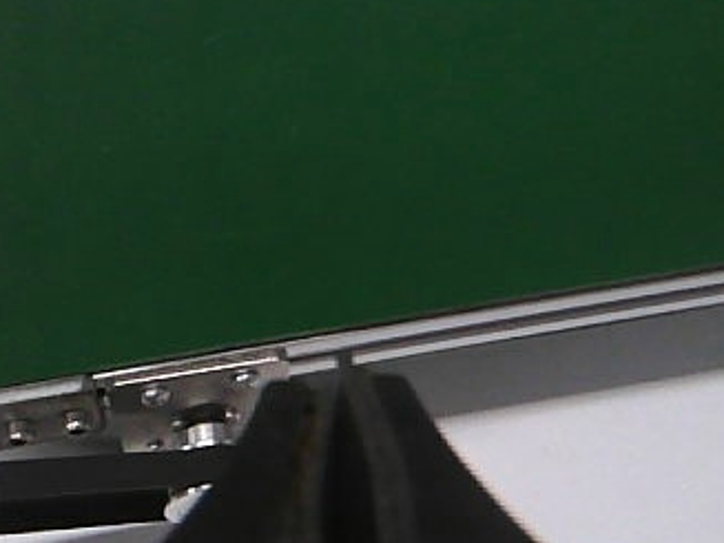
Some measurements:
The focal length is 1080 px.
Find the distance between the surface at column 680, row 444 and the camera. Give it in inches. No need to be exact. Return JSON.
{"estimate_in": 14}
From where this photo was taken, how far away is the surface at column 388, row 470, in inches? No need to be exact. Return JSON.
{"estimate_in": 4}
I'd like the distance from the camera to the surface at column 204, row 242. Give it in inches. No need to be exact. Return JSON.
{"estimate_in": 12}
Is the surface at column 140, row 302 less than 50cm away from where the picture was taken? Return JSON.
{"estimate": true}
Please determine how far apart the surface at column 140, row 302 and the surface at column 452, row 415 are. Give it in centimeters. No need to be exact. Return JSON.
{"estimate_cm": 12}
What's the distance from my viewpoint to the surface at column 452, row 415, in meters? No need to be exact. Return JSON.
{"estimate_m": 0.36}
